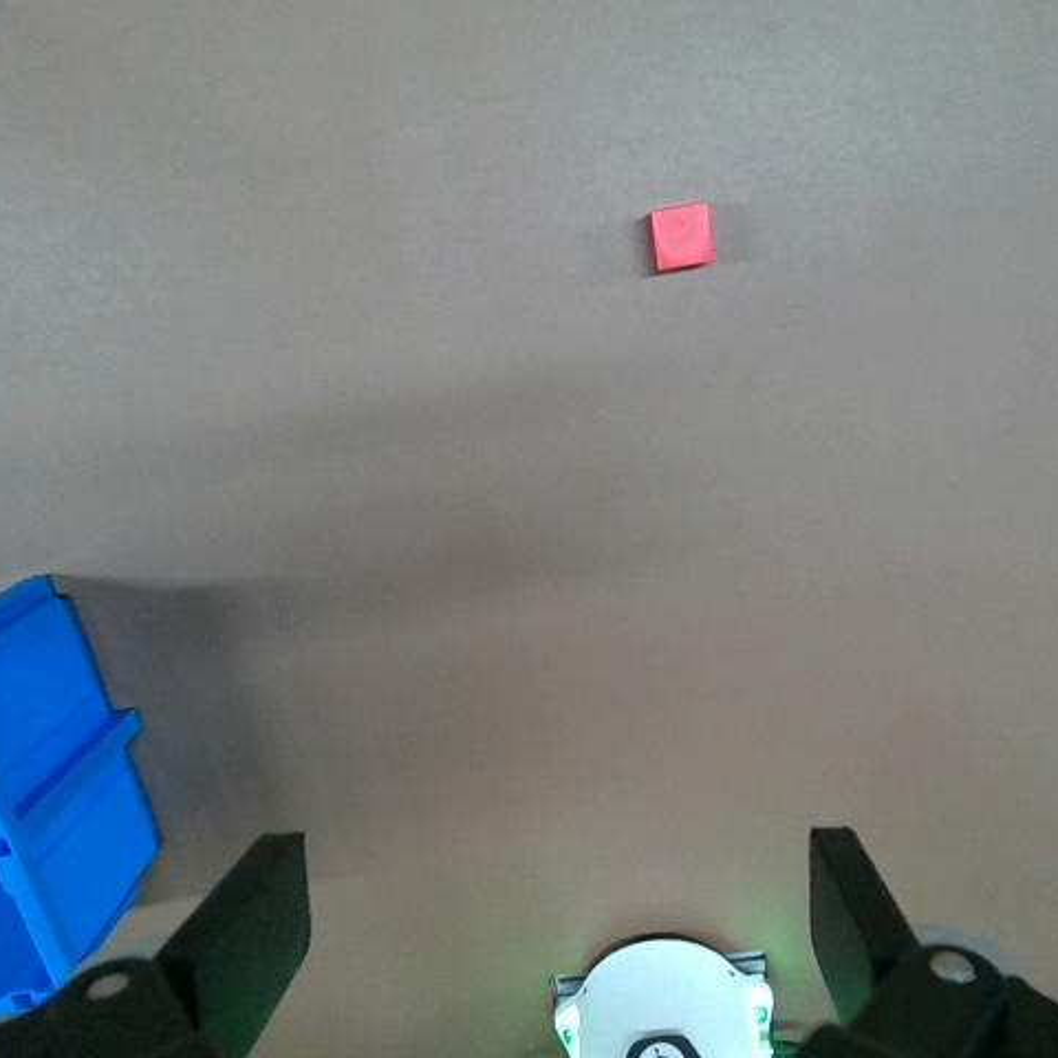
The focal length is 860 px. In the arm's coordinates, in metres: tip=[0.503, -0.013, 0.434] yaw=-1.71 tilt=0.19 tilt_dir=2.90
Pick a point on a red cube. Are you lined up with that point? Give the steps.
Red cube: pixel (679, 236)
Where the gripper would land: (604, 425)
Error right in the picture ≈ 0.049 m
Error up in the picture ≈ 0.122 m
Picture right, in the arm's axes = (cos(yaw), sin(yaw)) = (cos(-1.71), sin(-1.71)) = (-0.139, -0.990)
Picture up, in the arm's axes = (-sin(yaw), cos(yaw)) = (0.990, -0.139)
Move = error right * picture right + error up * picture up = 0.049 * (-0.139, -0.990) + 0.122 * (0.990, -0.139) = (0.114, -0.065) m
Goal = tip + move = (0.503, -0.013) + (0.114, -0.065) = (0.617, -0.078) m
Distance to move = sqrt(0.114^2 + (-0.065)^2) = 0.131 m
Lined up (within 0.02 m)? 0.131 >= 0.02, so no
